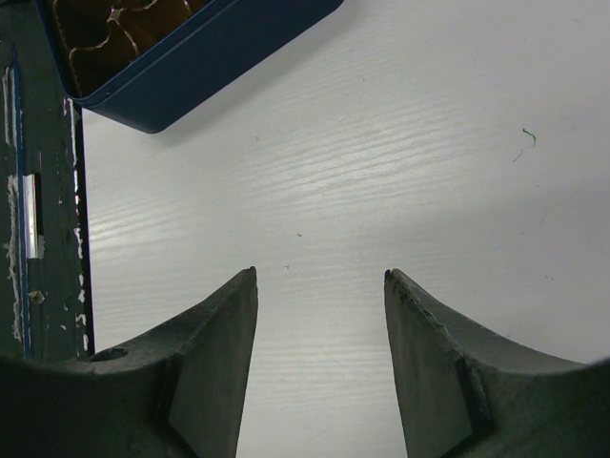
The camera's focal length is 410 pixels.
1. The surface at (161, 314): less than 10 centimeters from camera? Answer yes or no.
No.
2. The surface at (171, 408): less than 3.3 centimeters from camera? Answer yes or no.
No.
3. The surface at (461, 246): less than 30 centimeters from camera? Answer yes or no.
Yes.
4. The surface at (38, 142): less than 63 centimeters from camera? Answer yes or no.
Yes.
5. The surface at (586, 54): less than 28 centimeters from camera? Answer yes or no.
Yes.
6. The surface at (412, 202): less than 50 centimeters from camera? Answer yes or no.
Yes.
